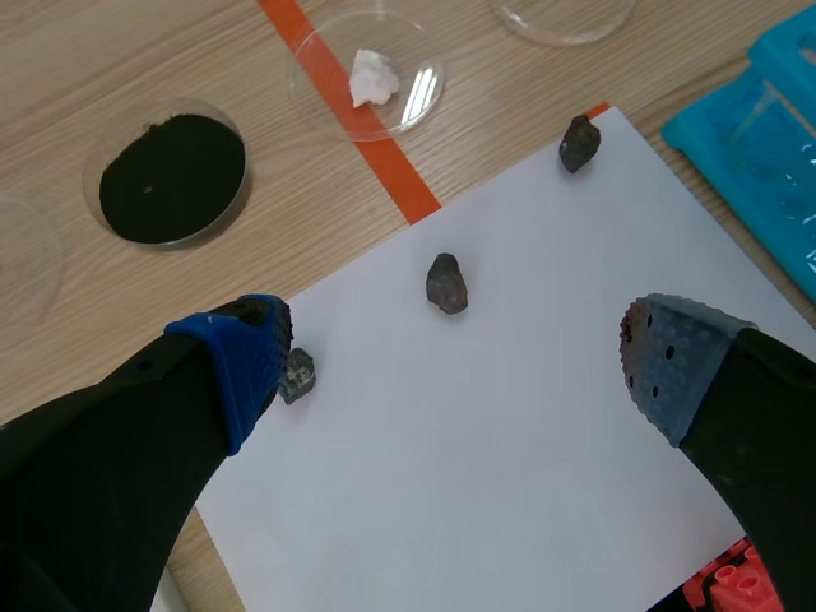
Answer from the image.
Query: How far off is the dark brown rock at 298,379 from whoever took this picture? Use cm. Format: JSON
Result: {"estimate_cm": 22.6}
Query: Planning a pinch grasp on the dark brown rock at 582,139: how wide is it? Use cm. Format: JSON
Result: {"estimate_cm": 1.8}
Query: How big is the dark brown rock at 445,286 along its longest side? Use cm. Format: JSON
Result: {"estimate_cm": 2.8}
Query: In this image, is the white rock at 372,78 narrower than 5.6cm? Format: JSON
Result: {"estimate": true}
